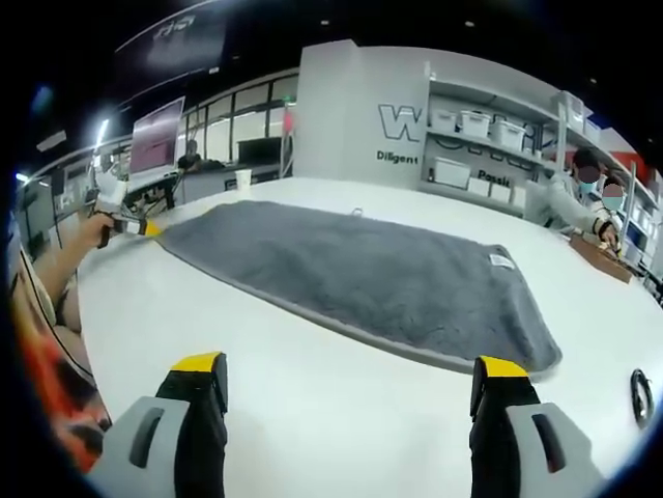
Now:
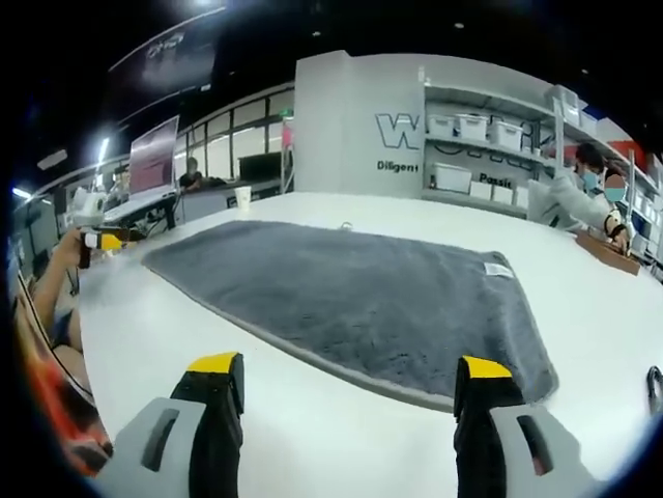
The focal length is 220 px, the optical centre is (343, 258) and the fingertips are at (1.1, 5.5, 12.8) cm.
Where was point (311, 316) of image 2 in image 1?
[328, 293]
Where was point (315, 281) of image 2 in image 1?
[328, 261]
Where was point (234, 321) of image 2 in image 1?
[255, 293]
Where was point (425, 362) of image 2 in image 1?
[440, 336]
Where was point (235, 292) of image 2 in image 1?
[250, 268]
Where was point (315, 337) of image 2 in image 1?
[334, 312]
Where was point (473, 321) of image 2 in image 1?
[487, 302]
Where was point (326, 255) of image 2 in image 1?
[339, 238]
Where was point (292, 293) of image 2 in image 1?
[307, 271]
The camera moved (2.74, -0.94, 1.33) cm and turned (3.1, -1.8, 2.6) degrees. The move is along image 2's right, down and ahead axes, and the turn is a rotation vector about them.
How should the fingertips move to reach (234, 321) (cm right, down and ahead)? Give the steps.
Same point in image 1: (255, 293)
Lens distortion: too large to triangulate
Estimated depth ≈ 21.2 cm
Right of the camera ≈ -11.9 cm
Down from the camera ≈ 6.8 cm
Offset = (right, down, depth) - fingertips = (-11.9, 6.8, 21.2) - (1.1, 5.5, 12.8) = (-13.0, 1.3, 8.4) cm
Is that point where the fingertips would close? no
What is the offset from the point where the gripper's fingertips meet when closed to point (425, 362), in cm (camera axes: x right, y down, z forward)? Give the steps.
Same point in image 1: (440, 336)
Lens distortion: too large to triangulate
Estimated depth ≈ 15.9 cm
Right of the camera ≈ 6.8 cm
Down from the camera ≈ 8.7 cm
Offset = (right, down, depth) - fingertips = (6.8, 8.7, 15.9) - (1.1, 5.5, 12.8) = (5.7, 3.2, 3.1) cm
Is that point where the fingertips would close? no
